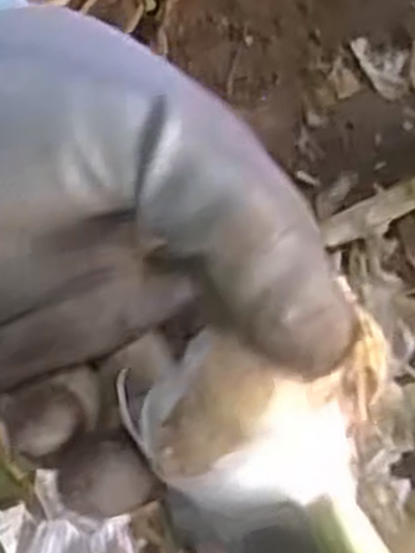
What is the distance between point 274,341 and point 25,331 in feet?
0.244

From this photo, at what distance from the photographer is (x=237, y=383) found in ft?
0.646

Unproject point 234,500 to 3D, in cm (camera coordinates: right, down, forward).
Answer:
(0.5, 4.6, 21.4)

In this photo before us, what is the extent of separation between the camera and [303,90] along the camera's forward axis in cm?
49.7

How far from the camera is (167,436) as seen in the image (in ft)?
0.670

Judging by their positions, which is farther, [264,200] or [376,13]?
[376,13]

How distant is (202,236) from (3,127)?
4.4 centimetres

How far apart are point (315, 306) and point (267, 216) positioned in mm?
19

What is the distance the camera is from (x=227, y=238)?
19.0cm

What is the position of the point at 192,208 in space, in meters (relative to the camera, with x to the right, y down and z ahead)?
(-0.003, -0.013, 0.192)

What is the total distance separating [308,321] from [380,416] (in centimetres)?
27.4

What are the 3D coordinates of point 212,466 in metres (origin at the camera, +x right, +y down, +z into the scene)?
(0.001, 0.037, 0.203)

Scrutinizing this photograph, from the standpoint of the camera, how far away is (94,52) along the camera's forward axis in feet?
0.661

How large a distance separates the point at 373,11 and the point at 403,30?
0.017 metres

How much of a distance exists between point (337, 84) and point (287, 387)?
0.324m

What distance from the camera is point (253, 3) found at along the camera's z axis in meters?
0.510

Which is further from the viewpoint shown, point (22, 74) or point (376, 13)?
point (376, 13)

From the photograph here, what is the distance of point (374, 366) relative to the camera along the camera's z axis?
0.694 feet

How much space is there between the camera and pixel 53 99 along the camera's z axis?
19.4cm

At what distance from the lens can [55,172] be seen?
0.195m

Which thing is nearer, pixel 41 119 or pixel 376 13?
pixel 41 119
